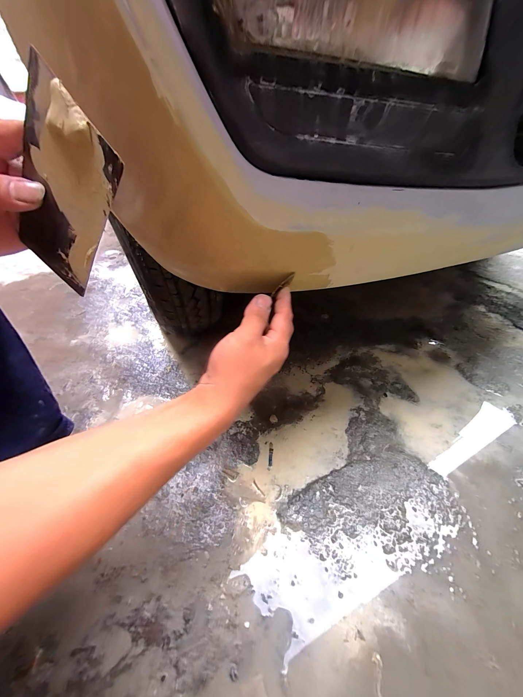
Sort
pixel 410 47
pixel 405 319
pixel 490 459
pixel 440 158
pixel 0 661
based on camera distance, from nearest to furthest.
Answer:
1. pixel 410 47
2. pixel 440 158
3. pixel 0 661
4. pixel 490 459
5. pixel 405 319

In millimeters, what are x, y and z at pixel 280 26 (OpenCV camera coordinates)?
(16, -274, 206)

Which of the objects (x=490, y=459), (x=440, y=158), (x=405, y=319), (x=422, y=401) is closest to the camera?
(x=440, y=158)

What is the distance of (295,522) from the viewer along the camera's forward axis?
0.400 m

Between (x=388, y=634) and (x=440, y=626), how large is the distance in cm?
6.9

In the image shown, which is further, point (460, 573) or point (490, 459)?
point (490, 459)

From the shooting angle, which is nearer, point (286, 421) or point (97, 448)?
point (97, 448)

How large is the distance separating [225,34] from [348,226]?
159mm

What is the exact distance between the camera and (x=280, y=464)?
0.474 meters

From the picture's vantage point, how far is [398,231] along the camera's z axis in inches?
9.79

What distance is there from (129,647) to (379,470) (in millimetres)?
446

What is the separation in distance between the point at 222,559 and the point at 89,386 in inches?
21.12

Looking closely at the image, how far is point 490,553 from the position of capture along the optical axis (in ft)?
1.208

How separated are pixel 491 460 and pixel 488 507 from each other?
0.312 feet

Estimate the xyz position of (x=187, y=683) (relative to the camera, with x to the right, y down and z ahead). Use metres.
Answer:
(-0.089, 0.402, 0.292)

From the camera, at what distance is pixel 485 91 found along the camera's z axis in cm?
20.1

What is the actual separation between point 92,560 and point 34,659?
99 mm

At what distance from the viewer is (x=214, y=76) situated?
16.8cm

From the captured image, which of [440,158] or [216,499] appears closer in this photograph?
[440,158]

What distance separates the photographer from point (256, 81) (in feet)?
0.574

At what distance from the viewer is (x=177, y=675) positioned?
11.64 inches

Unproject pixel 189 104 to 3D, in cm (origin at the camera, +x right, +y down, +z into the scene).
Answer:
(-5.1, -17.2, 17.1)

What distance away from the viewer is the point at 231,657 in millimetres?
304
